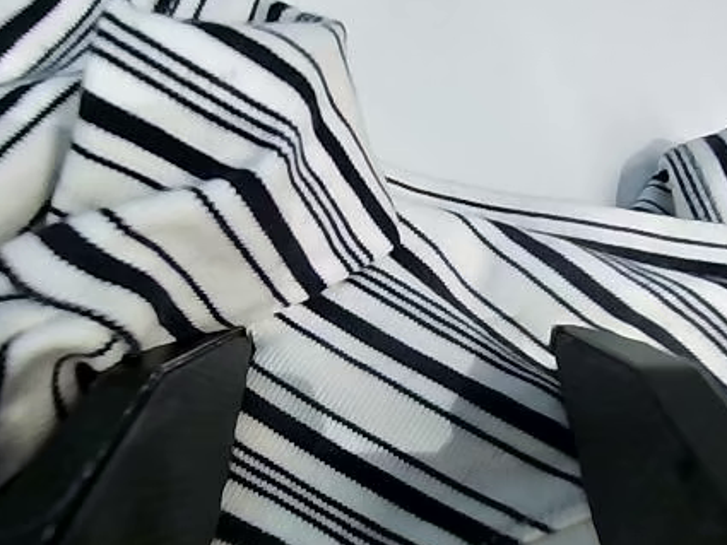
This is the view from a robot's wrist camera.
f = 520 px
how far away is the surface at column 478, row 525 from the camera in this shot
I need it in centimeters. That's 9.2 cm.
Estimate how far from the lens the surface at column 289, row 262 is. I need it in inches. Roughly 4.0 in.
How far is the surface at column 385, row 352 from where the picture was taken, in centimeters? Roughly 10.4 cm.
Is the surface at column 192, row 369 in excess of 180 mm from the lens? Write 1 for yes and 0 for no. 0
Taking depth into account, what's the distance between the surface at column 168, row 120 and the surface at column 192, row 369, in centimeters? About 4.6 cm apart.
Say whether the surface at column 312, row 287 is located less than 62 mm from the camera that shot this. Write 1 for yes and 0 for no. 0
